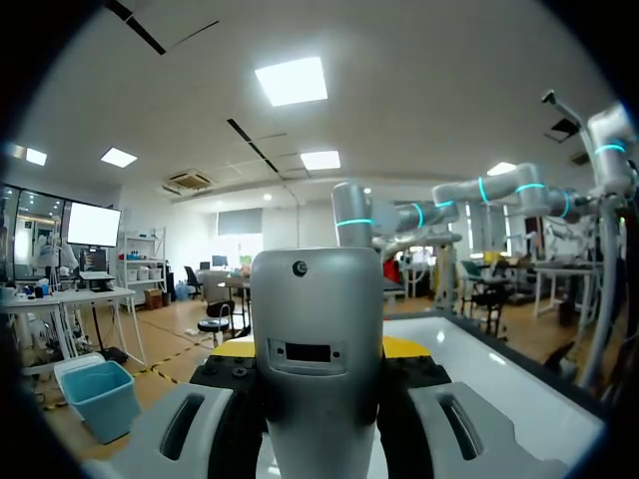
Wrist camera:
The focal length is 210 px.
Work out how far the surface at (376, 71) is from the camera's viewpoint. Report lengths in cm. 139.1 centimeters
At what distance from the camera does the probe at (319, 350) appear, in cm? 6.6 centimeters
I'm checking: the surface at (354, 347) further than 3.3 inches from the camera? no
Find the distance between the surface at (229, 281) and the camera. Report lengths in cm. 212.4 centimeters
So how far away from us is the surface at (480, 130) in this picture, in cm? 197.0 centimeters
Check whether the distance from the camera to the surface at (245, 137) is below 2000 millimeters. no
